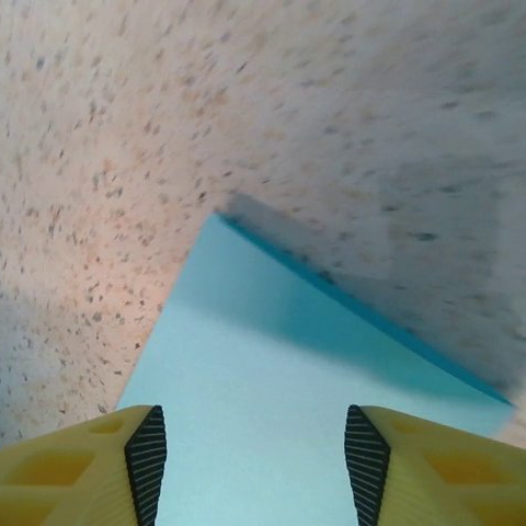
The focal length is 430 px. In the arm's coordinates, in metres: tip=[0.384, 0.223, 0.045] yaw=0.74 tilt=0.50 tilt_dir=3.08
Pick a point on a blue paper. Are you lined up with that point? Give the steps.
Blue paper: at (259, 356)
Going straight down, the gripper lands at: (298, 371)
Error right in the picture ≈ -0.012 m
Error up in the picture ≈ 0.003 m
Picture right, in the arm's axes = (cos(yaw), sin(yaw)) = (cos(0.74), sin(0.74)) = (0.738, 0.674)
Picture up, in the arm's axes = (-sin(yaw), cos(yaw)) = (-0.674, 0.738)
Move = error right · picture right + error up · picture up = -0.012 · (0.738, 0.674) + 0.003 · (-0.674, 0.738) = (-0.011, -0.006) m
Goal = tip + move = (0.384, 0.223) + (-0.011, -0.006) = (0.373, 0.217) m
Length of the move = √((-0.011)² + (-0.006)²) = 0.013 m
Lined up (within 0.02 m)? 0.013 < 0.02, so yes
